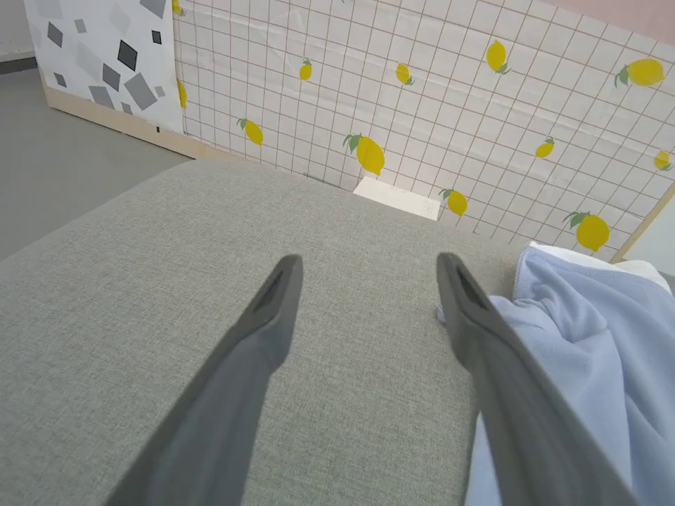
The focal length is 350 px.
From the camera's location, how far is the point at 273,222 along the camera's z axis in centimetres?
33.0

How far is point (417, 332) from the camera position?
0.249 metres

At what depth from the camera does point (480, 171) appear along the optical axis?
31.82 inches

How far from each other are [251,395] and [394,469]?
14.4 cm

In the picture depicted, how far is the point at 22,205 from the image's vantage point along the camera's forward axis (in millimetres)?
808

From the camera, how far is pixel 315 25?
742mm

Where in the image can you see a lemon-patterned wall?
(472, 105)

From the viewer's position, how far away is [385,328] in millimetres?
248

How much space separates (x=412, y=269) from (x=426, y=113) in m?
0.593

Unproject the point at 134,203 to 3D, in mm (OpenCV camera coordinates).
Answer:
(-192, -47, 332)

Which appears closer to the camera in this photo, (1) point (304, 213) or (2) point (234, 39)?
(1) point (304, 213)

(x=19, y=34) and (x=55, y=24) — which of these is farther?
(x=19, y=34)

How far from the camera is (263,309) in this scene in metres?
0.087

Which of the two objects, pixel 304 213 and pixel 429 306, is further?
pixel 304 213

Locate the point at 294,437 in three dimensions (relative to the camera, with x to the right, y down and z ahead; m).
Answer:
(-0.022, 0.098, 0.186)

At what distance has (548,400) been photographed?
59mm

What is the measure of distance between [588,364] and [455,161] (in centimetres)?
68.9

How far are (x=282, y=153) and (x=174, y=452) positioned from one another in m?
0.964
